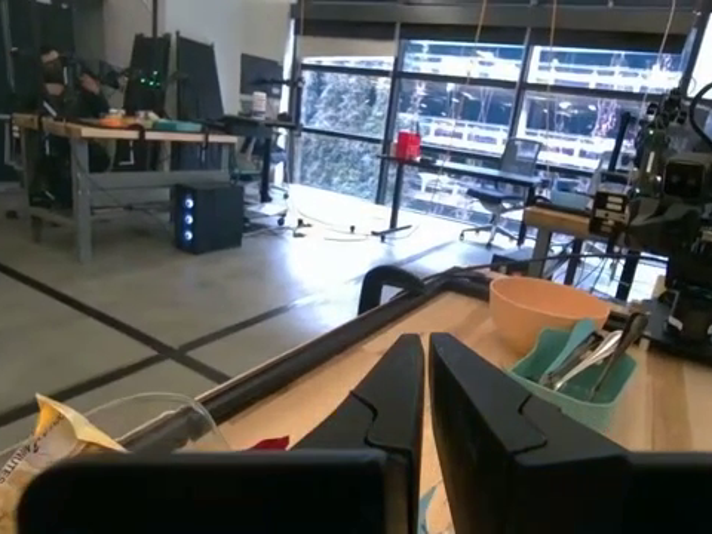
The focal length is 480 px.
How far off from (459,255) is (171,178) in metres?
2.632

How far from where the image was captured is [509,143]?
187.99 inches

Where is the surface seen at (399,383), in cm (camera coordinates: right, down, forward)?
(0.7, 1.9, 7.8)

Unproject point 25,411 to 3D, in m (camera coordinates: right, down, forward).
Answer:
(-1.177, 0.518, 1.776)

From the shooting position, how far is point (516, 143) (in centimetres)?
474.5

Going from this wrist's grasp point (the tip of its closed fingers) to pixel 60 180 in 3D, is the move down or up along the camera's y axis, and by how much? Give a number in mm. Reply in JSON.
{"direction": "up", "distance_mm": 634}

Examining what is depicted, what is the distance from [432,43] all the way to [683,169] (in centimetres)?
499.3

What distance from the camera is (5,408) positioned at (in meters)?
1.774

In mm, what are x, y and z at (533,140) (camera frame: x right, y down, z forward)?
(1757, -1257, 4654)

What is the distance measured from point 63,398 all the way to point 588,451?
86.04 inches

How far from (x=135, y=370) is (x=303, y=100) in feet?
14.377

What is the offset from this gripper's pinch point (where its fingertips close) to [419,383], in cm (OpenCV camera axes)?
(-0.7, -0.1, -3.0)

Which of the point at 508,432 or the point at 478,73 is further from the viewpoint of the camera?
the point at 478,73

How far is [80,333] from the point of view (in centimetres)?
238.6

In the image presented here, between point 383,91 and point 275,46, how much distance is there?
1310 millimetres

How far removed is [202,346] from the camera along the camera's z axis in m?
2.381

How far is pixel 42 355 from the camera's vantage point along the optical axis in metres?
2.156

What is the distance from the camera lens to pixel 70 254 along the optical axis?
346.4 centimetres

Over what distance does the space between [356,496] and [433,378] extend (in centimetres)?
6.1

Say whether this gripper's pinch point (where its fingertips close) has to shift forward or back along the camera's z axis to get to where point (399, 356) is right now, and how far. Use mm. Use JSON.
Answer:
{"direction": "back", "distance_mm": 18}

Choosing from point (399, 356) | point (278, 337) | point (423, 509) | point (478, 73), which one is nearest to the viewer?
point (399, 356)

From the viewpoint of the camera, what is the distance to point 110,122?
11.040ft

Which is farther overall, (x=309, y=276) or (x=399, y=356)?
(x=309, y=276)

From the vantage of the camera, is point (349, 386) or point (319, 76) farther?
point (319, 76)

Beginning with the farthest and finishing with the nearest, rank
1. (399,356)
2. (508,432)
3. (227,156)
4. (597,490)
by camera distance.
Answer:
(227,156) → (399,356) → (508,432) → (597,490)

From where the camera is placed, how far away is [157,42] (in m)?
4.032

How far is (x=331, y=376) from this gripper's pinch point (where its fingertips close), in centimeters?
40.5
